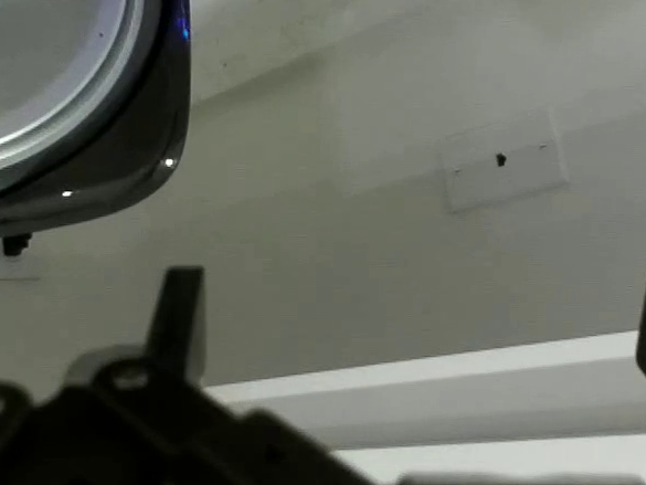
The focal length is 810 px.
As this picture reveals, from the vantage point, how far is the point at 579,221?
27.91 inches

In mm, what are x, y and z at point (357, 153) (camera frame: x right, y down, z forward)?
(35, -93, 843)

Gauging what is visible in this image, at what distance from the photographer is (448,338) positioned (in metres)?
0.769

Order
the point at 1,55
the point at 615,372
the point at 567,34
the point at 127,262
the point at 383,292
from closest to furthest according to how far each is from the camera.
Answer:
the point at 1,55
the point at 615,372
the point at 567,34
the point at 383,292
the point at 127,262

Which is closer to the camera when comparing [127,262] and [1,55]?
[1,55]

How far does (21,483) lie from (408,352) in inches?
27.65

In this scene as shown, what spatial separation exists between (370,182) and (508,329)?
0.202m

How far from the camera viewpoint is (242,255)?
3.002 feet

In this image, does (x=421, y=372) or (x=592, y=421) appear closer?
(x=592, y=421)

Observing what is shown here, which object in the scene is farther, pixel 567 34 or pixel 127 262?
pixel 127 262

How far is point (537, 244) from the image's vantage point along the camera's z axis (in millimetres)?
728

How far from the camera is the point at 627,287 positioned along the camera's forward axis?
0.683 m

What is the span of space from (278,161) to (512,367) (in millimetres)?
531

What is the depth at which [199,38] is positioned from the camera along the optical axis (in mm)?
981

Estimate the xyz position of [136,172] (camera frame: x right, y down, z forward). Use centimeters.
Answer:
(-8.3, -3.1, 35.5)

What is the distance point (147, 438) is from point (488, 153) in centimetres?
69.1

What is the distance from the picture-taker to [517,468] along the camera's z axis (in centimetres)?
39.3

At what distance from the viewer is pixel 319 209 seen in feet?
2.823

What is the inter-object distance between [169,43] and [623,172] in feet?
1.524

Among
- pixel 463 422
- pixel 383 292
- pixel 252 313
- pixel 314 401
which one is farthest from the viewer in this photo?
pixel 252 313

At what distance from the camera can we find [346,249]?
83.8 cm

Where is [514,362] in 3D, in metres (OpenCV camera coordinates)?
(0.094, 0.060, 0.414)

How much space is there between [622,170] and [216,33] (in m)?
0.504
